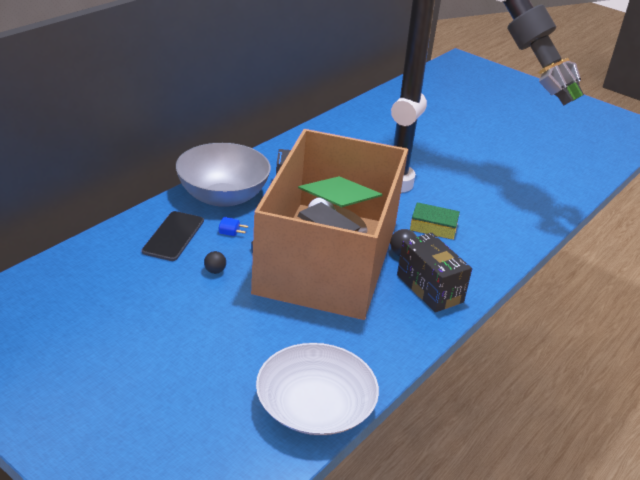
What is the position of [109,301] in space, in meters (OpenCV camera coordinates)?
(-0.349, 0.102, 1.340)

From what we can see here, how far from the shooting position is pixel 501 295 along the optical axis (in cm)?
143.6

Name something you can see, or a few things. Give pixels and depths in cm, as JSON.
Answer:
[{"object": "ball", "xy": [215, 262], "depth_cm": 139.5}, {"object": "tile", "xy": [340, 191], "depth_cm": 145.4}]

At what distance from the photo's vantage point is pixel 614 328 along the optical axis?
2.754 m

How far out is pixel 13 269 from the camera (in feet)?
4.548

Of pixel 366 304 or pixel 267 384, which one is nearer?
pixel 267 384

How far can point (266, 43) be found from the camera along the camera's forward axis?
1.801 metres

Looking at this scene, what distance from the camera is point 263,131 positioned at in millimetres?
1933

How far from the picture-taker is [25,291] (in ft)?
4.406

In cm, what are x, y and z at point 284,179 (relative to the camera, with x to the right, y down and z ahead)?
(-6.3, -10.7, 142.4)

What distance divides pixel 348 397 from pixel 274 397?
111 millimetres

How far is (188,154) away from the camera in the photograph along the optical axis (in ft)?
5.338

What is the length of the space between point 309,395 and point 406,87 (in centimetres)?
66.6

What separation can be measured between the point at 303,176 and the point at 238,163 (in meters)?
0.168

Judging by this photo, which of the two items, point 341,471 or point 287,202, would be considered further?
point 341,471

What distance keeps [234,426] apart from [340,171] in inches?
23.14

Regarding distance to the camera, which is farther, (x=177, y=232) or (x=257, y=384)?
(x=177, y=232)

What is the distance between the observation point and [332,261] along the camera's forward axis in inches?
51.21
